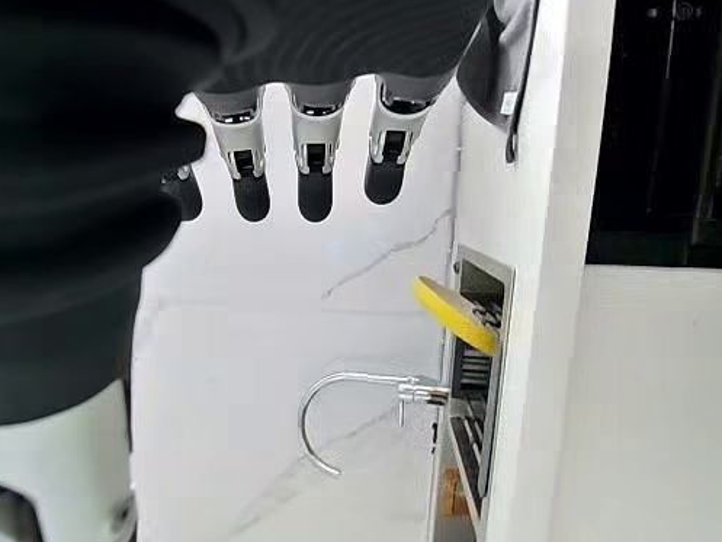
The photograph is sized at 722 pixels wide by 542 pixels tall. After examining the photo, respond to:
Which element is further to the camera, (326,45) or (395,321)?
(395,321)

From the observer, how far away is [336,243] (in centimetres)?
104.7

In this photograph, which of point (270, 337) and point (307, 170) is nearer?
point (307, 170)

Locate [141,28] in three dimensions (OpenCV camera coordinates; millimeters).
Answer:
(-24, -27, 48)

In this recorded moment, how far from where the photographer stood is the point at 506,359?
1.842 ft

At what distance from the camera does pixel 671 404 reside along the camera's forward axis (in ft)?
1.765

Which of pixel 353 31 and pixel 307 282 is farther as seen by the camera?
pixel 307 282

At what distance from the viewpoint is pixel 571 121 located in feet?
1.520

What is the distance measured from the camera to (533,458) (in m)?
0.514

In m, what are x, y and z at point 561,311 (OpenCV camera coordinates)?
(0.194, 0.040, 0.484)

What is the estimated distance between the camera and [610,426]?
0.546 meters

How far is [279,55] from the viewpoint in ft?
0.271

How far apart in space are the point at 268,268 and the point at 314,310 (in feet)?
0.489

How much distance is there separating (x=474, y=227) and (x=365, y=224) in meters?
0.282

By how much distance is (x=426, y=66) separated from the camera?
10.0 cm

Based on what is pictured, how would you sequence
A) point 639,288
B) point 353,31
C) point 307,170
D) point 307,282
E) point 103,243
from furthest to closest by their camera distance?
point 307,282 > point 639,288 > point 307,170 > point 353,31 > point 103,243

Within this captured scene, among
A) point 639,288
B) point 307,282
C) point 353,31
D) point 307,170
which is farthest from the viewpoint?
point 307,282

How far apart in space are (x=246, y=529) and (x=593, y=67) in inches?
49.05

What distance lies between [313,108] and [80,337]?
10.7cm

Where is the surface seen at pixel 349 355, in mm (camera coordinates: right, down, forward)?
(-30, 200, 1092)

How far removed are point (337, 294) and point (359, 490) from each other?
0.496 m

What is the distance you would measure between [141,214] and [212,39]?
0.026 m

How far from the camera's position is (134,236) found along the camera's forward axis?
0.192 ft
